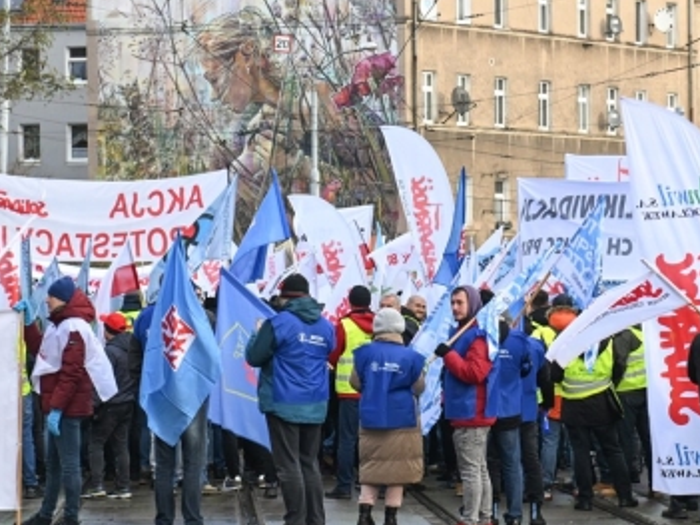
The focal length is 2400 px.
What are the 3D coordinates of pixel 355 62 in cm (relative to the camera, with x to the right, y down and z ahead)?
(17, -580, 6996)

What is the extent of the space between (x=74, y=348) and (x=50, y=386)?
335mm

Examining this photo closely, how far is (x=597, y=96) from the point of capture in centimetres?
7503

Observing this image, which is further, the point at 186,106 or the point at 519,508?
the point at 186,106

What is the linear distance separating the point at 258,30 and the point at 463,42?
608 centimetres

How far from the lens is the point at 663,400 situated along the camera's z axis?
669 inches

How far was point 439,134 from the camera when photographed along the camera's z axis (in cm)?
6948

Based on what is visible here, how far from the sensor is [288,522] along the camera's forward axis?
17004 millimetres

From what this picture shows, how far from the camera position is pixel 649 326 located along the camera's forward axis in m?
17.0

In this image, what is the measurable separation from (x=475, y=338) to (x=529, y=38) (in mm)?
56725

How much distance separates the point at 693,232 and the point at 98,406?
20.1ft

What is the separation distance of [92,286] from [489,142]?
4482 cm

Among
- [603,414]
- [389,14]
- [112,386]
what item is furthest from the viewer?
[389,14]

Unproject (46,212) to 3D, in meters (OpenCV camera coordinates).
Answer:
(-2.81, -0.46, 22.36)

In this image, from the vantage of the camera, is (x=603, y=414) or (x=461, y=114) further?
(x=461, y=114)

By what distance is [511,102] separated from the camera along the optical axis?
72.4 m

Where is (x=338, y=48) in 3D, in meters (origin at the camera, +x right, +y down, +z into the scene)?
(-0.35, -6.24, 70.34)

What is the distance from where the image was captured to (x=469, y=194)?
2735 inches

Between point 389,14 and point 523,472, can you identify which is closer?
point 523,472

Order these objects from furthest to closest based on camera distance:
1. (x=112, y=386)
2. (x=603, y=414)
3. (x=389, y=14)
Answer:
(x=389, y=14)
(x=603, y=414)
(x=112, y=386)

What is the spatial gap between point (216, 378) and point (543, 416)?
5.22 m

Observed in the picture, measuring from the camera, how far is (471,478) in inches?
661

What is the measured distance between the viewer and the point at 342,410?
21266mm
